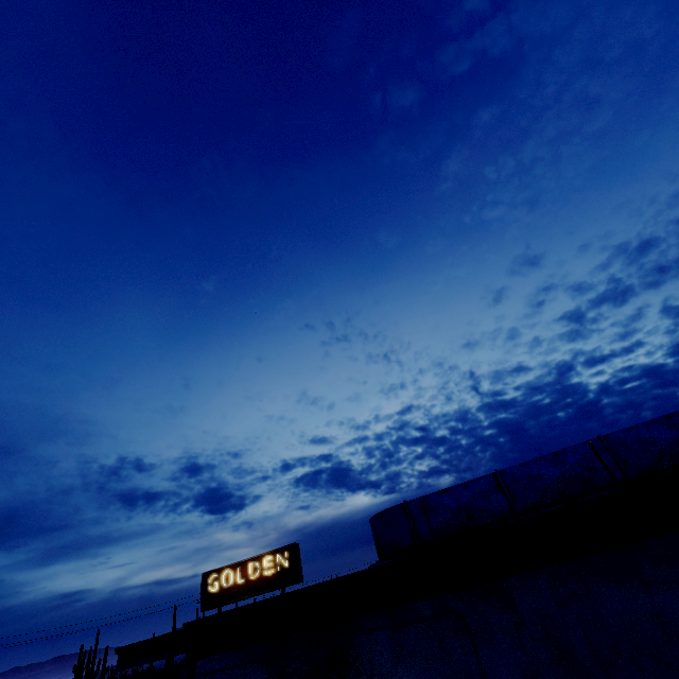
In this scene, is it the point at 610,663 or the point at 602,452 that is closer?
the point at 610,663

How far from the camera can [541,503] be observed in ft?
10.3

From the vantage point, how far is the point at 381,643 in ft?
7.66

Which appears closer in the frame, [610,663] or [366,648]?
[610,663]

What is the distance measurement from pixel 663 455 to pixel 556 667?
2.08 m

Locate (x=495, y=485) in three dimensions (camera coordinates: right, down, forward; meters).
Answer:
(1.55, 1.45, 3.37)

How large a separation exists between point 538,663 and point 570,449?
186cm

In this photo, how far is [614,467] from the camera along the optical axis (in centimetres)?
306

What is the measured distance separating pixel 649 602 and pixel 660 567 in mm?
204

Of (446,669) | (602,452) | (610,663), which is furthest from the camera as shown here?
(602,452)

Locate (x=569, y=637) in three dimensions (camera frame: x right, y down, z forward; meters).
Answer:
(1.35, 1.75, 1.99)

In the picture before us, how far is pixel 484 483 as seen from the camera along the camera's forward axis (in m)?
3.42

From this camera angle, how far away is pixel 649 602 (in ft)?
6.33

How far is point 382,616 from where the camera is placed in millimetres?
2406

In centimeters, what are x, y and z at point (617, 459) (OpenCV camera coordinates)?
(252, 109, 307)

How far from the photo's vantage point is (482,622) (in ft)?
7.14

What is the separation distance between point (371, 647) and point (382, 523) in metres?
1.39

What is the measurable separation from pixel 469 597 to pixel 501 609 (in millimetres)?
192

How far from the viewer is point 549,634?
2.03 m

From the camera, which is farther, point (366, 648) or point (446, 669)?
point (366, 648)

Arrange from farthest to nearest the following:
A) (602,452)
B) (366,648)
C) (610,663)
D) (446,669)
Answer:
(602,452) > (366,648) > (446,669) > (610,663)

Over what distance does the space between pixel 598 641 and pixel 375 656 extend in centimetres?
137

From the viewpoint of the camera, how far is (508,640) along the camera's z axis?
2.09 meters
